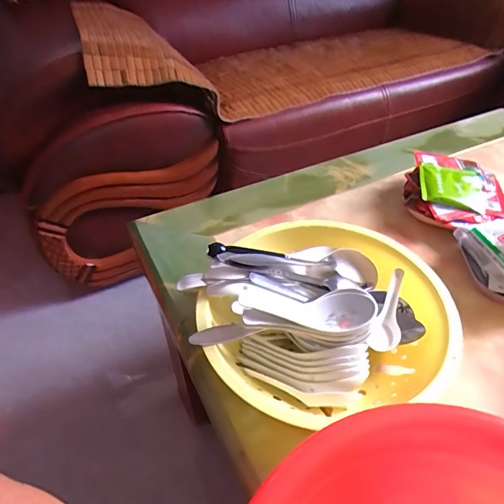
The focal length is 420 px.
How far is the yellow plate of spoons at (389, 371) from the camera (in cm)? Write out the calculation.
Edges: (196, 324), (462, 324)
Physical span ≈ 28.5 cm
Apparent span = 462 − 196 = 266 px
Distance = focal length × physical span ÷ apparent span = 420 × 28.5 ÷ 266 = 45.0 cm
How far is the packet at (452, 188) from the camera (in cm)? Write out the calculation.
Edges: (419, 182), (482, 193)
Physical span ≈ 9.2 cm
Apparent span = √((482 − 419)² + (193 − 182)²) = 64 px
Distance = focal length × physical span ÷ apparent span = 420 × 9.2 ÷ 64 = 60.4 cm
